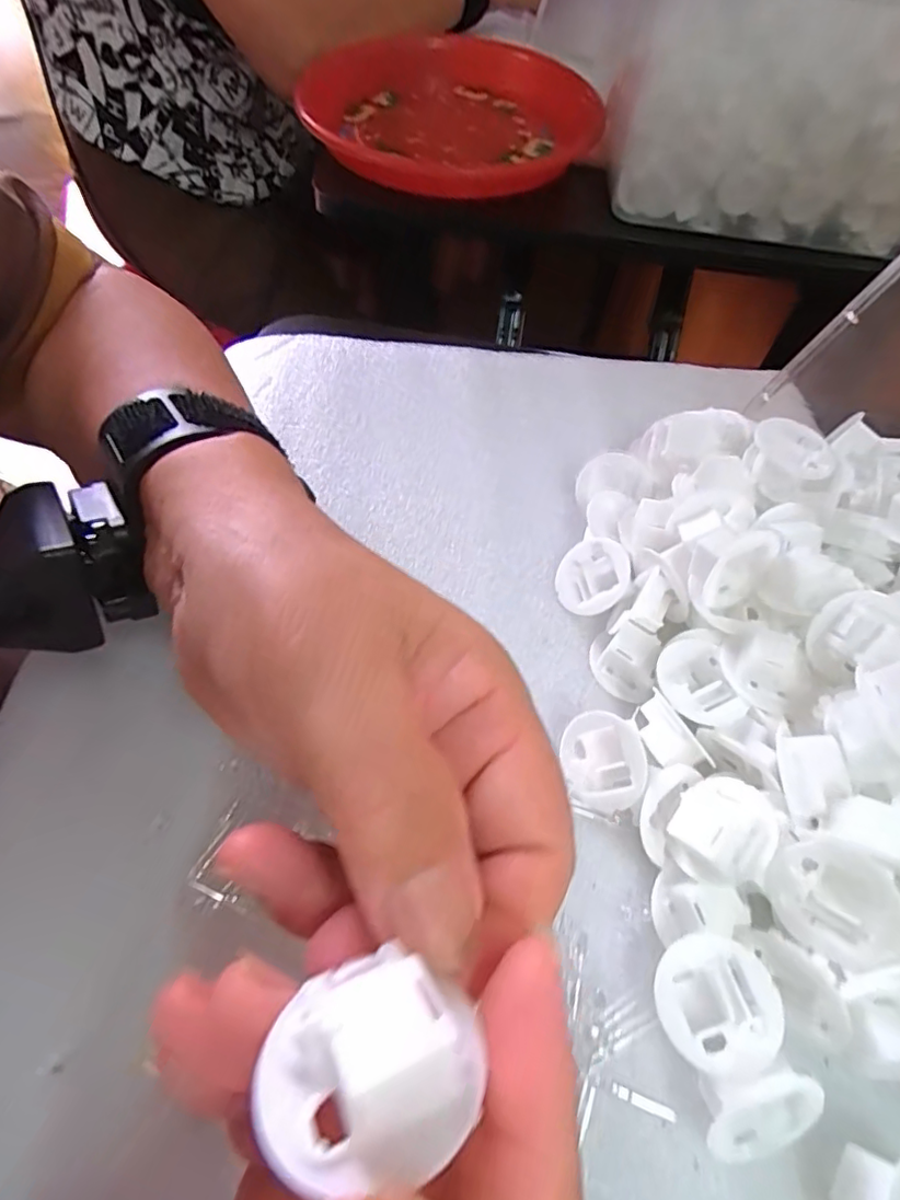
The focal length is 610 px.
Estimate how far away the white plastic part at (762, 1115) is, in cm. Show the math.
Endpoints: (702, 1094), (824, 1094)
Physical span ≈ 3.3 cm
Apparent span = 824 - 702 = 122 px
Distance = focal length × physical span / apparent span = 610 × 3.3 / 122 = 16.5 cm
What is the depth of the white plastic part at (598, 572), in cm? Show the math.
Endpoints: (593, 536), (593, 616)
Physical span ≈ 3.4 cm
Apparent span = 616 - 536 = 80 px
Distance = focal length × physical span / apparent span = 610 × 3.4 / 80 = 25.9 cm
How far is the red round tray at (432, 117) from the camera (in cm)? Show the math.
Endpoints: (297, 113), (606, 113)
Physical span ≈ 24.9 cm
Apparent span = 606 - 297 = 309 px
Distance = focal length × physical span / apparent span = 610 × 24.9 / 309 = 49.2 cm
